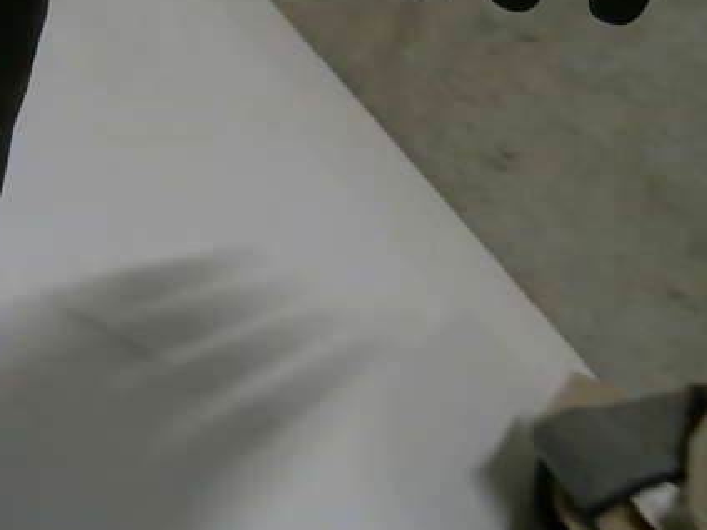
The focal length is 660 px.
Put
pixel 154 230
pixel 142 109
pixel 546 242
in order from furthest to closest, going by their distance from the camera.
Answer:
pixel 546 242 → pixel 142 109 → pixel 154 230

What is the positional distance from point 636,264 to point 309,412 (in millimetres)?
453

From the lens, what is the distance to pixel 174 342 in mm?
252

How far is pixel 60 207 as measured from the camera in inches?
9.97

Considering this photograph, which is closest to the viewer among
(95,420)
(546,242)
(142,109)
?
(95,420)

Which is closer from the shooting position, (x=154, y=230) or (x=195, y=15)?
(x=154, y=230)

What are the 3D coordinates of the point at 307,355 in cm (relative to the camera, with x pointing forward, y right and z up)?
(31.1, -2.2, -4.2)

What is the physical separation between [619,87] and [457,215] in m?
0.196

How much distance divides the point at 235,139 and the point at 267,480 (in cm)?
23.6

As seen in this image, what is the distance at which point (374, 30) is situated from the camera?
0.702 m

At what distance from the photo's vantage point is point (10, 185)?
24.1 cm

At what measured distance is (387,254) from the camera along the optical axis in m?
0.466

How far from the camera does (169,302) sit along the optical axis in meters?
0.265

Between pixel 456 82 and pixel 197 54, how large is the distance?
1.018 ft

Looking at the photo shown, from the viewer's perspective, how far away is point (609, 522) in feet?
0.926

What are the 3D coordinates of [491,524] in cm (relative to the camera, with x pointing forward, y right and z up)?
(33.1, 6.6, -12.6)

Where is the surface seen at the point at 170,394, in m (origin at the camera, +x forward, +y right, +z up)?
(0.234, -0.065, -0.046)

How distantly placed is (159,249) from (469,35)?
0.486 meters

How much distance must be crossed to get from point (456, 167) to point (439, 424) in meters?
0.382

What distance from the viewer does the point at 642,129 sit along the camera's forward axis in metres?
0.612

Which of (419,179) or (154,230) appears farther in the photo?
(419,179)

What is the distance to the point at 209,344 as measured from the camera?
10.46 inches

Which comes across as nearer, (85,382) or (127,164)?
(85,382)
